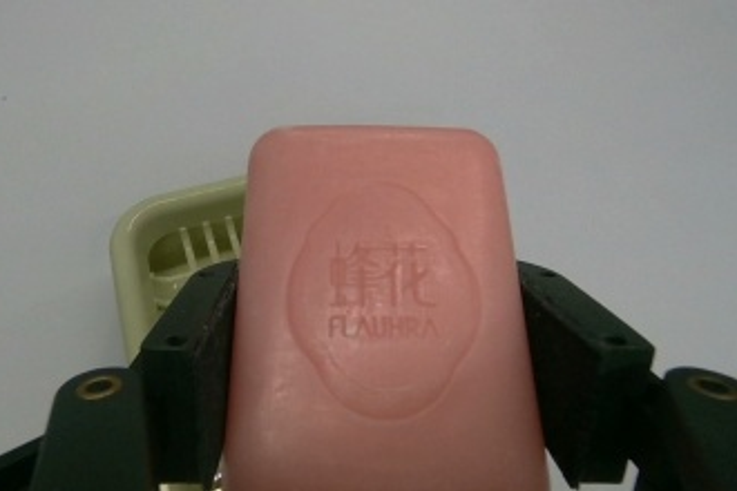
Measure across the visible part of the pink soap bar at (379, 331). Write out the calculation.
True size ≈ 4.9 cm
Opposite edges: (235, 331), (523, 331)
Size in pixels = 523 - 235 = 288 px
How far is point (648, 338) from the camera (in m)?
0.195
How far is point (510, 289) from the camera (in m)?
0.084
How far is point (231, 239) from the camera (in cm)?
19.1
